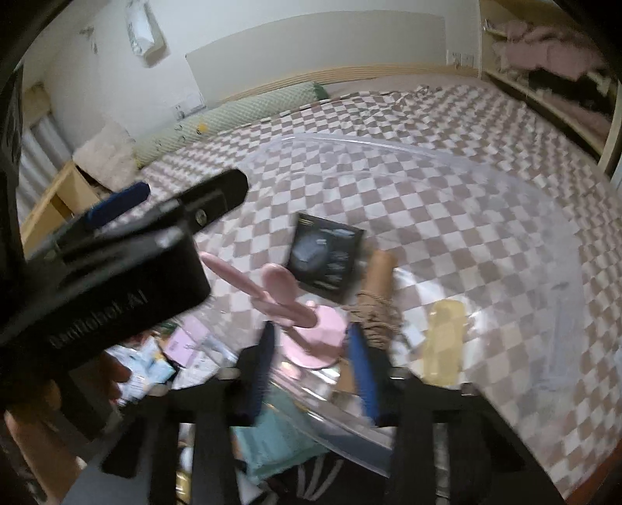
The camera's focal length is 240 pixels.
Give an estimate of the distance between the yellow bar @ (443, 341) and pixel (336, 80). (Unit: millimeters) 1068 millimeters
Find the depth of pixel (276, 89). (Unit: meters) 0.818 meters
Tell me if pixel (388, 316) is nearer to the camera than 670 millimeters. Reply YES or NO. YES
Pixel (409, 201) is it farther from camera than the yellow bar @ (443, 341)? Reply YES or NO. YES
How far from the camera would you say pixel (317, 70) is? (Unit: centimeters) 77.4 centimeters
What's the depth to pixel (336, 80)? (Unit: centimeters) 81.5 centimeters
